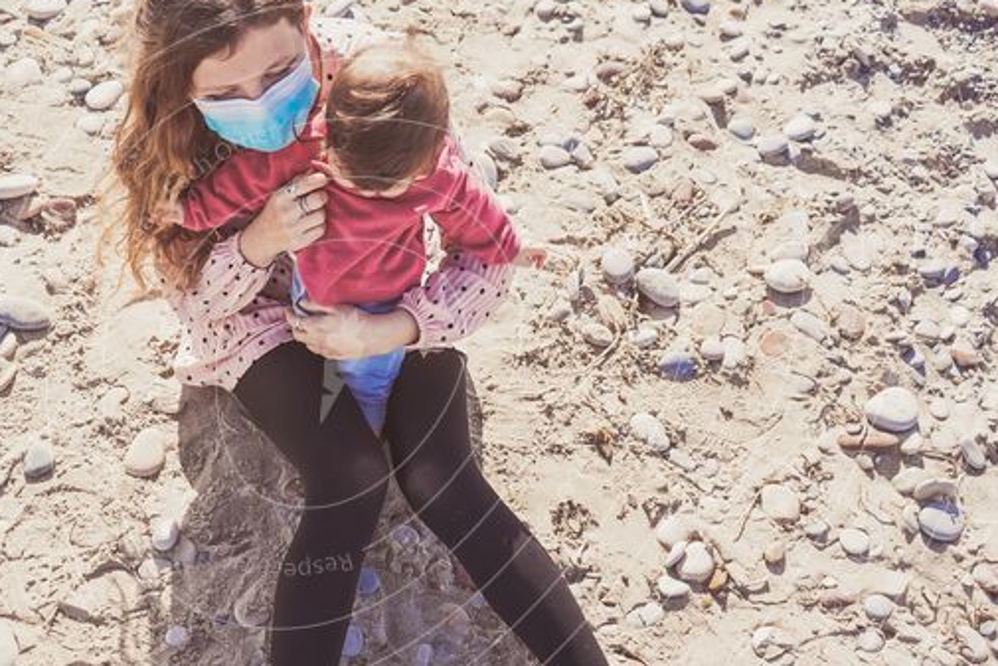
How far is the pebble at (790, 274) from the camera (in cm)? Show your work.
Endpoints: (762, 275), (812, 275)
Actual size: about 15.9 cm
Size in pixels = 812 - 762 = 50 px
Focal length: about 1100 px
Distance = focal length * actual size / size in pixels = 1100 * 15.9 / 50 = 349.8 cm
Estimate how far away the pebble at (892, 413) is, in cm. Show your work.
Endpoints: (863, 409), (920, 409)
Actual size: about 16.8 cm
Size in pixels = 920 - 863 = 57 px
Distance = focal length * actual size / size in pixels = 1100 * 16.8 / 57 = 324.2 cm
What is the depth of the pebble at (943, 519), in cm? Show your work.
Endpoints: (916, 522), (963, 522)
Actual size: about 13.4 cm
Size in pixels = 963 - 916 = 47 px
Distance = focal length * actual size / size in pixels = 1100 * 13.4 / 47 = 313.6 cm
